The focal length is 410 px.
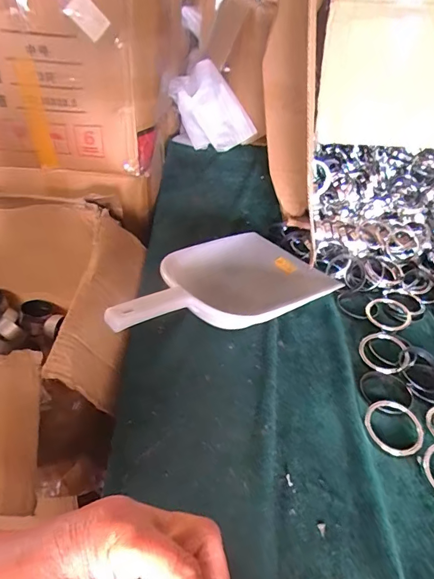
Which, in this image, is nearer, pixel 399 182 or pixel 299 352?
pixel 299 352

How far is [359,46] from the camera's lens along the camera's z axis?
705mm

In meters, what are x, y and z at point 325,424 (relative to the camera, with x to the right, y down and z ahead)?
(0.132, 0.164, 0.495)

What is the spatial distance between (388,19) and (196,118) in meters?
0.616

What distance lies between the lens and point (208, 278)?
65.3 cm

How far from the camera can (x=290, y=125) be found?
0.784 m

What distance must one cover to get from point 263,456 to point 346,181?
0.603 m

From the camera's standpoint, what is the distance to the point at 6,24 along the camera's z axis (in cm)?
65.4

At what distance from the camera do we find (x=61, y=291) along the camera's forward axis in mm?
915

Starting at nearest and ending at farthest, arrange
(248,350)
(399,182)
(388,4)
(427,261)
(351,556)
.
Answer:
(351,556), (248,350), (388,4), (427,261), (399,182)

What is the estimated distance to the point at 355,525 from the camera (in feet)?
1.323

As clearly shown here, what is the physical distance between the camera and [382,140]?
2.747 feet

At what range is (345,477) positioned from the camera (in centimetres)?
44.3

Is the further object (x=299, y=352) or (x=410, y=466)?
(x=299, y=352)

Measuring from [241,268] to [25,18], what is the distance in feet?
1.733

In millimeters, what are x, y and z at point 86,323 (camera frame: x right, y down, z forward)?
(-170, 44, 528)

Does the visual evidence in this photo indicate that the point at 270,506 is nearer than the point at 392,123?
Yes

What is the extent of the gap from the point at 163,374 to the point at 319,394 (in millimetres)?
206

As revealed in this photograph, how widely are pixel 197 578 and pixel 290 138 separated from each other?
29.70 inches

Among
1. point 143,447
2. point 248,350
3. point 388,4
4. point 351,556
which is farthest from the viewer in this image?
point 388,4

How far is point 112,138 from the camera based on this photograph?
0.753 m

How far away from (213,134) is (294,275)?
2.299 feet

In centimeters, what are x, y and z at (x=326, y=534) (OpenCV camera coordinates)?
(10.7, 23.9, 39.7)
